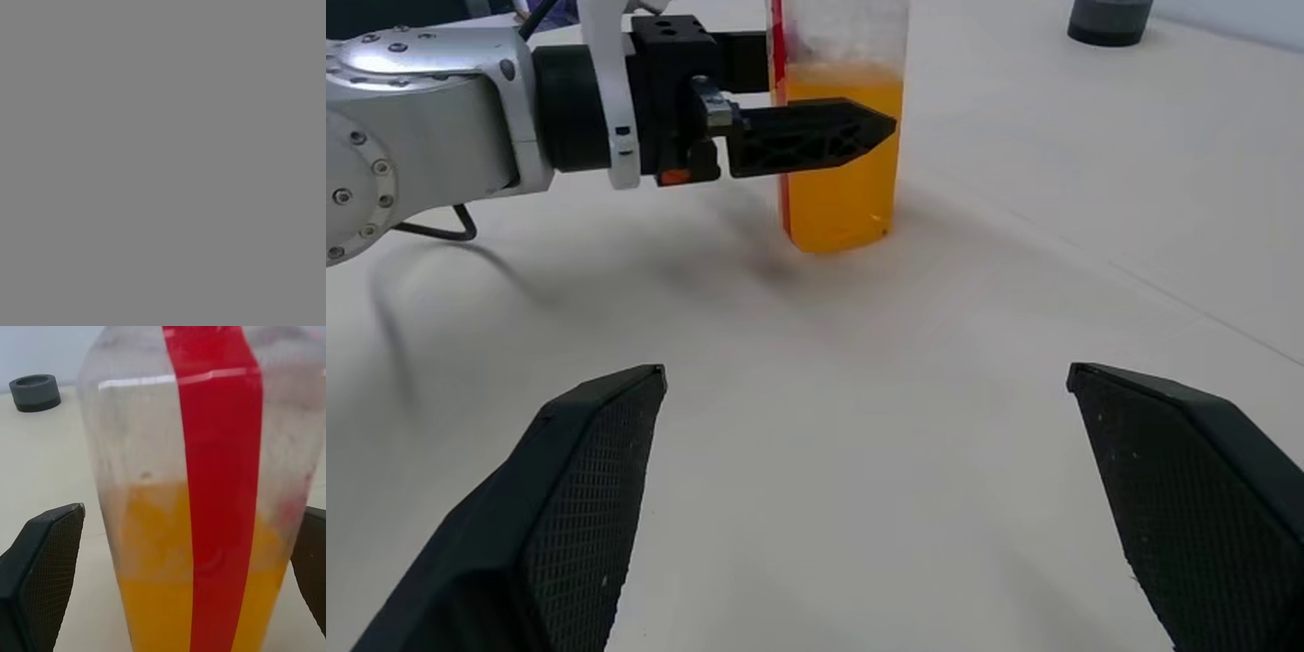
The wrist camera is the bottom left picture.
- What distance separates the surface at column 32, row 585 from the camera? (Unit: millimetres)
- 60 millimetres from the camera.
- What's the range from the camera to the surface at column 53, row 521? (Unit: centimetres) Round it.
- It's about 8 centimetres away.
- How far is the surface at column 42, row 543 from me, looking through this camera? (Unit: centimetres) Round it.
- Maybe 7 centimetres.
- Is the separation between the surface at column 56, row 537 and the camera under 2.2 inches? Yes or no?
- no
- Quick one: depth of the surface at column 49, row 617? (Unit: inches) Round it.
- Looks like 3 inches.
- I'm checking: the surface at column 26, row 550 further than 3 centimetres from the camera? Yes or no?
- yes
